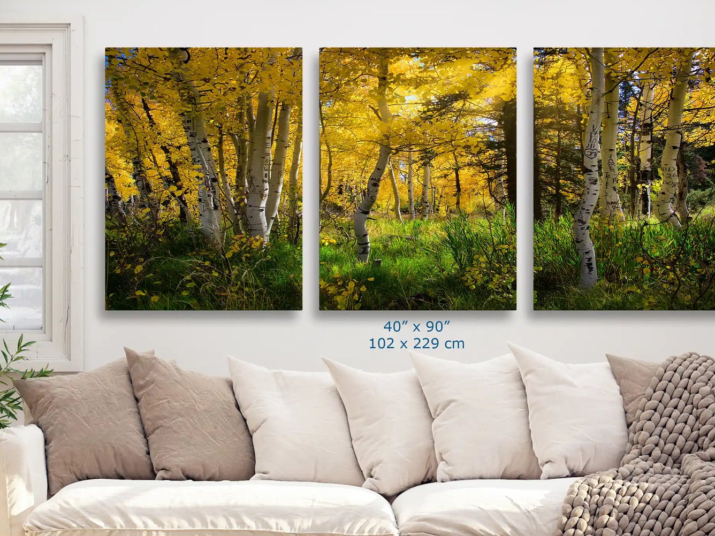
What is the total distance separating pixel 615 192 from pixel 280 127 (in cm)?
147

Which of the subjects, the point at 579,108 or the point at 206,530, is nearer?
the point at 206,530

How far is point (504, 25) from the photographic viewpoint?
3.92m

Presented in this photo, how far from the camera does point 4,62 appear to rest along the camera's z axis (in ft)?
13.4

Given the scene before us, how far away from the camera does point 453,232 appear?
12.7 ft

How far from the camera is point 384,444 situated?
10.6 ft

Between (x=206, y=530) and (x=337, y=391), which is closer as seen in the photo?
(x=206, y=530)

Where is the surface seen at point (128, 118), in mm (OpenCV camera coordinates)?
(-969, -633, 3938)

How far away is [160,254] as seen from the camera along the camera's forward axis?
3.90m

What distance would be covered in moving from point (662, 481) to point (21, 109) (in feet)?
10.1

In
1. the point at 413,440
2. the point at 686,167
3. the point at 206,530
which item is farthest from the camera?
the point at 686,167

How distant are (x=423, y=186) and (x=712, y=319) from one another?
1387mm

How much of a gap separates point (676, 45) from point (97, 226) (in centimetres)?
262

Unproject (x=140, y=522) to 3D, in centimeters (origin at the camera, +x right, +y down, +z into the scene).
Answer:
(-66, 78, 277)

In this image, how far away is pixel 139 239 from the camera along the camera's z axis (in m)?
3.91

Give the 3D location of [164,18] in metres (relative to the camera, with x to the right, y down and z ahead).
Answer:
(-0.82, -1.07, 3.99)

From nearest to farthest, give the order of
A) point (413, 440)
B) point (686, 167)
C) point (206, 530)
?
1. point (206, 530)
2. point (413, 440)
3. point (686, 167)

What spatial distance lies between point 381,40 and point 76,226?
1.52 metres

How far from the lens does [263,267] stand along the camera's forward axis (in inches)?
153

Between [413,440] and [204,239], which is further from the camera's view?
[204,239]

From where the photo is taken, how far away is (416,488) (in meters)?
3.14

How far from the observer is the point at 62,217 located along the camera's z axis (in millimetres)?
3942

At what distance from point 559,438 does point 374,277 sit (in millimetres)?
1129
